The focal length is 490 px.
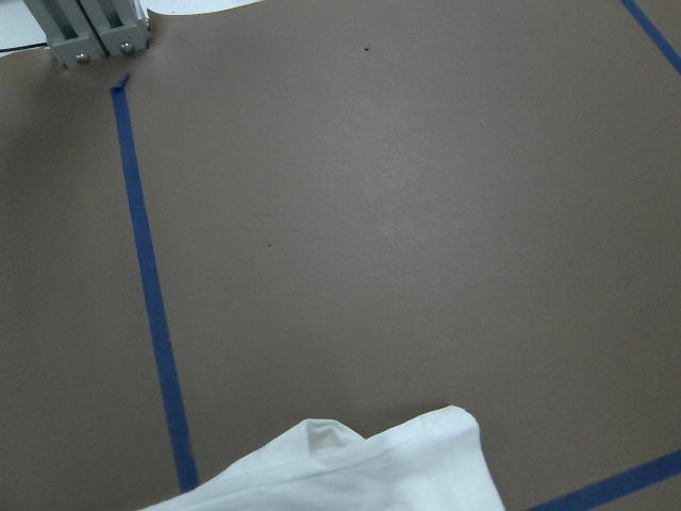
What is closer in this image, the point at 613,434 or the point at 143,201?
the point at 613,434

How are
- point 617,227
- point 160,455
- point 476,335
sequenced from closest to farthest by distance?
point 160,455 < point 476,335 < point 617,227

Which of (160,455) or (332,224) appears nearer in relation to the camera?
(160,455)

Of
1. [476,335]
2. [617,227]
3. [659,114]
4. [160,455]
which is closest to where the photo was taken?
[160,455]

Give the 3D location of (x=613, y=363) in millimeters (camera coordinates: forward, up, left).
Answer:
(270, -60, -149)

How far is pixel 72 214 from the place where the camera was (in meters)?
0.32

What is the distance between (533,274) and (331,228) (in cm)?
12.5

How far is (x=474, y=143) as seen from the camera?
0.34 meters

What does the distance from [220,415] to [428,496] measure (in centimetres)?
11.4

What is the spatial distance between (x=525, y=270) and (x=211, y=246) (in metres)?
0.19

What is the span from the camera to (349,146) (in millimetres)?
337

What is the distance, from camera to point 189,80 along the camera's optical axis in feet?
1.20

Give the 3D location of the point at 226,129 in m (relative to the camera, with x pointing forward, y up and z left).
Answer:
(0.344, 0.087, 0.081)

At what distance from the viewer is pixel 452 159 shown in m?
0.33

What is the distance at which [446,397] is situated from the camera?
0.865 ft

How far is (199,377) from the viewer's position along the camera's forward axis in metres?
0.27

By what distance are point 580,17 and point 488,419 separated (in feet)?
1.06

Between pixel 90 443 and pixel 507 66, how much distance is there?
14.38 inches

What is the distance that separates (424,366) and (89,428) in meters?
0.18

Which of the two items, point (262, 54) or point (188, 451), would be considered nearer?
point (188, 451)

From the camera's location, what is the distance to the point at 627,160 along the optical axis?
328 mm

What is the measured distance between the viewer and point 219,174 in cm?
32.8

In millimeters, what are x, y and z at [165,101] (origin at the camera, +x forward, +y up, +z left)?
(356, 110, 128)
